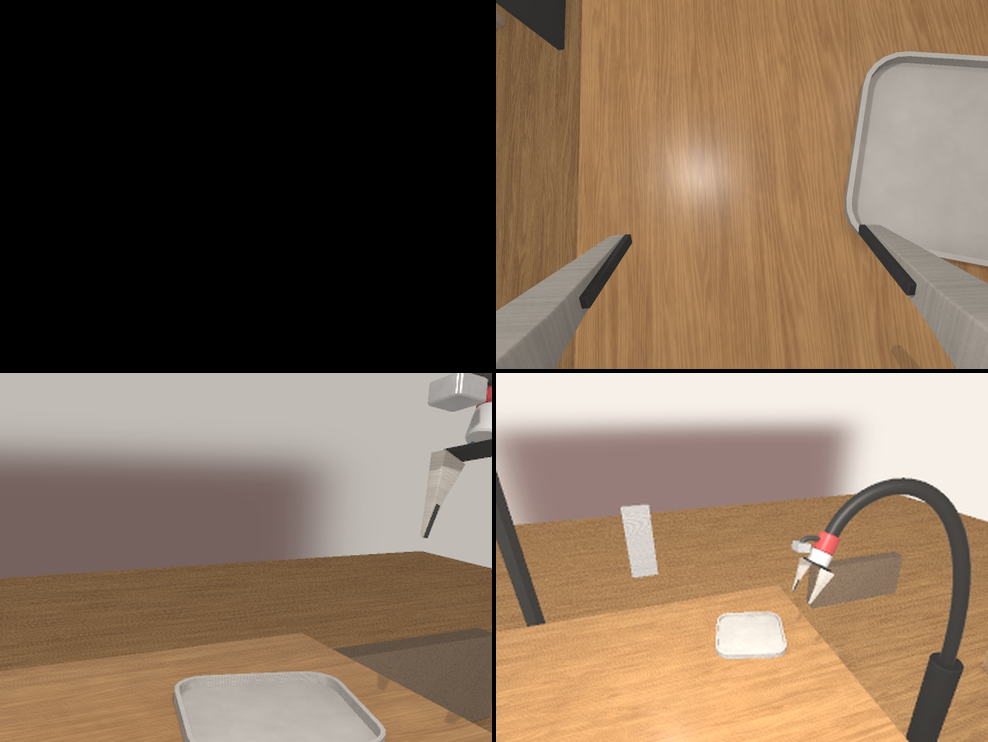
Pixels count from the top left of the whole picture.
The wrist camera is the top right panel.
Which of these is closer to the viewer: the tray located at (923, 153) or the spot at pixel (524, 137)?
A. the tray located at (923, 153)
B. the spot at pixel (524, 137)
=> A
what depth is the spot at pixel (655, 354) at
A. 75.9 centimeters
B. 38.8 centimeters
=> B
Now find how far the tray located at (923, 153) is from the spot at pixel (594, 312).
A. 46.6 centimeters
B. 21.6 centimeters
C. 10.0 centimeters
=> A
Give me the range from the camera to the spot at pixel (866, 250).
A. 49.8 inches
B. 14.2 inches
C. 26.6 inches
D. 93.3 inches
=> B
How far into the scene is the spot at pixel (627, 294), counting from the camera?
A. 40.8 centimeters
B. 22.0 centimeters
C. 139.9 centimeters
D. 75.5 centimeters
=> A
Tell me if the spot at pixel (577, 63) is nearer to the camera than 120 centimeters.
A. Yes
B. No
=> B
